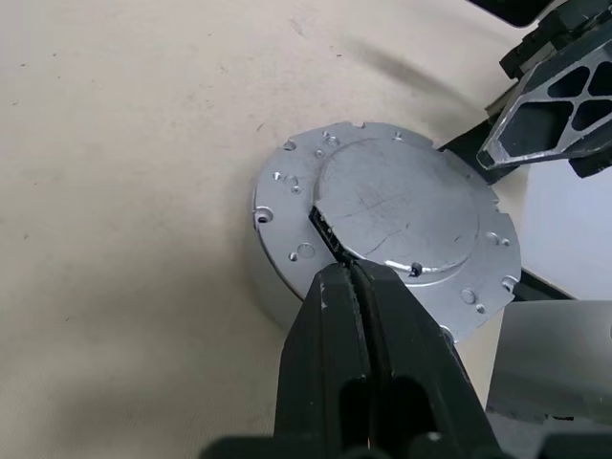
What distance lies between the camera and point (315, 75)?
20.1cm

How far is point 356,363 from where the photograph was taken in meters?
0.06

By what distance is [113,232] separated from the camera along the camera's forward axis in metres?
0.12

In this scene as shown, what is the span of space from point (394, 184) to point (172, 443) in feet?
0.33

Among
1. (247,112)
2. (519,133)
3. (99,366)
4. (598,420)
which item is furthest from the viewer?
(598,420)

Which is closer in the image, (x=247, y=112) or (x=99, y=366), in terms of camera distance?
(x=99, y=366)

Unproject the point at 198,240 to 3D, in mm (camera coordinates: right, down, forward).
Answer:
(-37, 3, 131)

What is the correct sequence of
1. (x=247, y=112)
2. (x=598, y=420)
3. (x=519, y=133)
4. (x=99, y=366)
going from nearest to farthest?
1. (x=99, y=366)
2. (x=519, y=133)
3. (x=247, y=112)
4. (x=598, y=420)

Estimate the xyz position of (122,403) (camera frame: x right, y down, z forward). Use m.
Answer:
(-0.049, 0.046, 0.100)

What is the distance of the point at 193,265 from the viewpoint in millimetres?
126

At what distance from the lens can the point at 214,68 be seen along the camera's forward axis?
0.18 m

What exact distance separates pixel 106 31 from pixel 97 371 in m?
0.15

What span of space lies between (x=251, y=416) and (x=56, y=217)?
87 mm

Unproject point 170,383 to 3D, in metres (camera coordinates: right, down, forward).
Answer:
(-0.038, 0.043, 0.106)

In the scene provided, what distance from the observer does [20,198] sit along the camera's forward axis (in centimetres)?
12.0

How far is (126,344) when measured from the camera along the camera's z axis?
0.353ft

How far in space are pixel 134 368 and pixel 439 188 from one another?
110 mm

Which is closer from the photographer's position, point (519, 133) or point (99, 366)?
point (99, 366)

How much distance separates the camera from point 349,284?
8.4 centimetres

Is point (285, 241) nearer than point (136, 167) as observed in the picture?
Yes

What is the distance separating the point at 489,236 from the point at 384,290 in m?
0.07

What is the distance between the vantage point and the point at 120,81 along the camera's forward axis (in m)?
0.16

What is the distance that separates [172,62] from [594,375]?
0.999 feet
